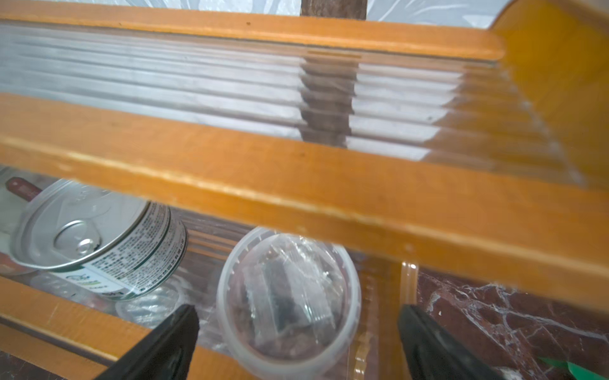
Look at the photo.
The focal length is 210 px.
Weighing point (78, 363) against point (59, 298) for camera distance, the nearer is point (59, 298).
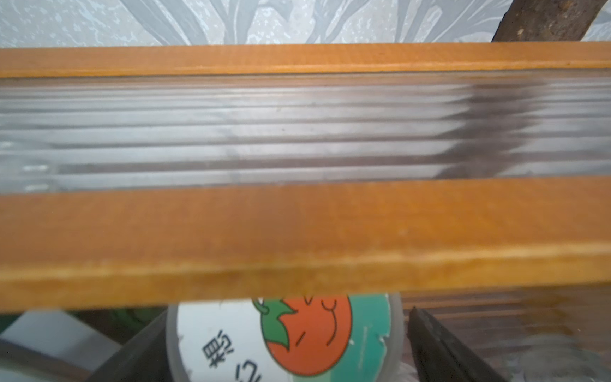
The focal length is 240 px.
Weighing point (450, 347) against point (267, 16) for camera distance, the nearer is point (450, 347).
